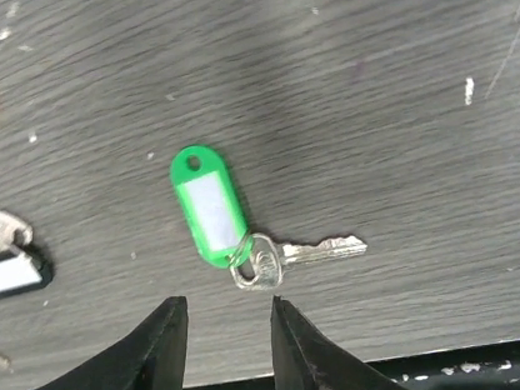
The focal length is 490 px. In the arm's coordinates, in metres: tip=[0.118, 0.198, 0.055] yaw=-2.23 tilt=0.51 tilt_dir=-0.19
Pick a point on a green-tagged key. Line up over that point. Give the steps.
Green-tagged key: pixel (210, 206)
Where the gripper would land: (258, 251)
Offset right in the picture ≈ -0.018 m
Offset up in the picture ≈ 0.019 m
Picture right, in the arm's axes = (cos(yaw), sin(yaw)) = (cos(-2.23), sin(-2.23)) = (-0.612, -0.790)
Picture up, in the arm's axes = (-sin(yaw), cos(yaw)) = (0.790, -0.612)
Move = offset right * picture right + offset up * picture up = -0.018 * (-0.612, -0.790) + 0.019 * (0.790, -0.612) = (0.026, 0.003) m
Target = tip + move = (0.118, 0.198) + (0.026, 0.003) = (0.144, 0.201) m
Length of the move = sqrt(0.026^2 + 0.003^2) = 0.026 m
Lined up already (within 0.02 m)? 0.026 >= 0.02, so no
